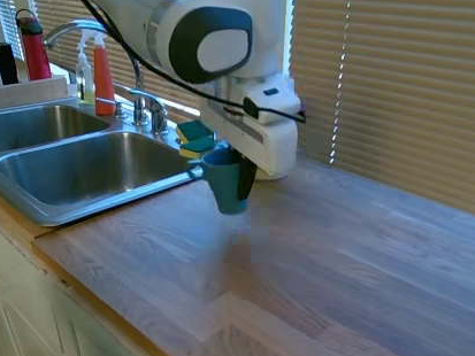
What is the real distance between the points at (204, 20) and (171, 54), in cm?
5.0
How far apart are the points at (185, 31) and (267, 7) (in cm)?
11.4
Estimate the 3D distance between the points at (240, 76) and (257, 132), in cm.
7.9
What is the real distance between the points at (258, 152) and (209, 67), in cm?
15.7
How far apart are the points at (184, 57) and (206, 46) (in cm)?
2.7
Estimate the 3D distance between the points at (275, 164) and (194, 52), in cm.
18.5
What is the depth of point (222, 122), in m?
0.68
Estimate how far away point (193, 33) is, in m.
0.48
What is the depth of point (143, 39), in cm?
52.7
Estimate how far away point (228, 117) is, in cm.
66.8
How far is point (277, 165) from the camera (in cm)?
60.7
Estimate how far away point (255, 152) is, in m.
0.64
